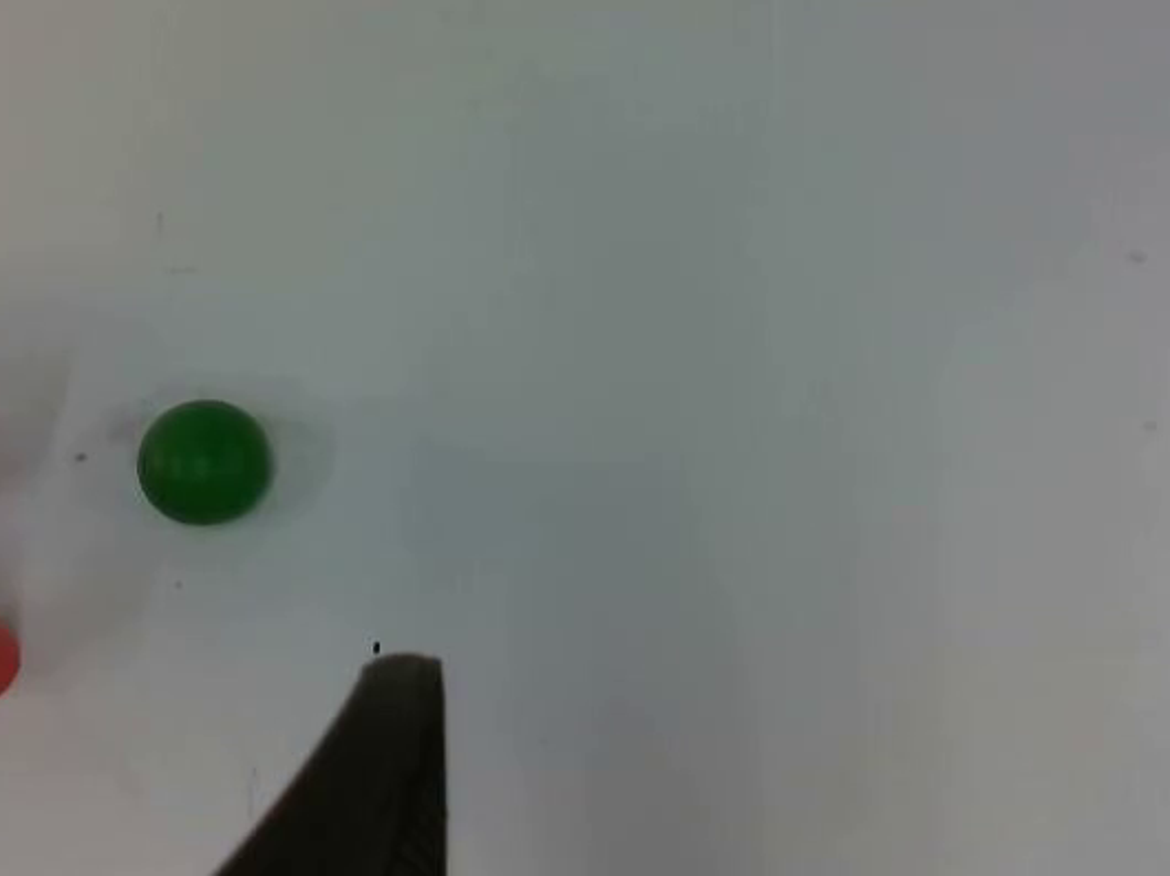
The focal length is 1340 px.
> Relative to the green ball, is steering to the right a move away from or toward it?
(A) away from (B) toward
(A)
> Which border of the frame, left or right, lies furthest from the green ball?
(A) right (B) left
(A)
